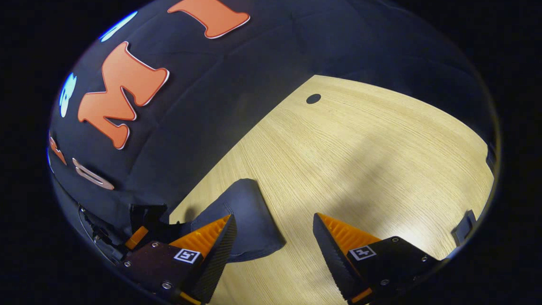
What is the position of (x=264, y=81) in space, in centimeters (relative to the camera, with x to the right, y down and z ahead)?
(-2.0, -26.3, 44.4)

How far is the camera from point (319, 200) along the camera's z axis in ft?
0.790

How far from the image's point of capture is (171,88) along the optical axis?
1.044 ft

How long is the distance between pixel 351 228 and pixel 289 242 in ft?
0.545

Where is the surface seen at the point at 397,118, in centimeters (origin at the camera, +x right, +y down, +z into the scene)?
(24.6, -7.6, 21.2)

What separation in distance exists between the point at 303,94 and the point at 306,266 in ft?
1.731

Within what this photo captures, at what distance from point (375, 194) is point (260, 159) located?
0.303 meters

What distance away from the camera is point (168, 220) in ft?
2.087

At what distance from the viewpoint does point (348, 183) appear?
0.729 ft

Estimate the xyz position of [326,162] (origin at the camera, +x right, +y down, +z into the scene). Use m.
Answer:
(0.106, 0.021, 0.275)

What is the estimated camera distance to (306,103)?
1.405ft

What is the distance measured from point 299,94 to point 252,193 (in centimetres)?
39.0

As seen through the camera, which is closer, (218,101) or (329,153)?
(329,153)

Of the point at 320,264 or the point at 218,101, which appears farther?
the point at 218,101

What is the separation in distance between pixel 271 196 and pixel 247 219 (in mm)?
77

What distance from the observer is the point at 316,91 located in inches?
17.01

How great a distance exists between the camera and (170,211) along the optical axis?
627mm

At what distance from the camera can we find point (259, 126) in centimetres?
52.3

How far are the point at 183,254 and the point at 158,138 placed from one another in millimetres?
465

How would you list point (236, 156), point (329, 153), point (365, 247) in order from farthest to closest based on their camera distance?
1. point (236, 156)
2. point (329, 153)
3. point (365, 247)

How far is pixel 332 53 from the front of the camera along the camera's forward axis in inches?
17.39

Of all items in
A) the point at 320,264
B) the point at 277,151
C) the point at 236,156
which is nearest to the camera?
the point at 320,264

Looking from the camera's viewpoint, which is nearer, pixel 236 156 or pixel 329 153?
pixel 329 153
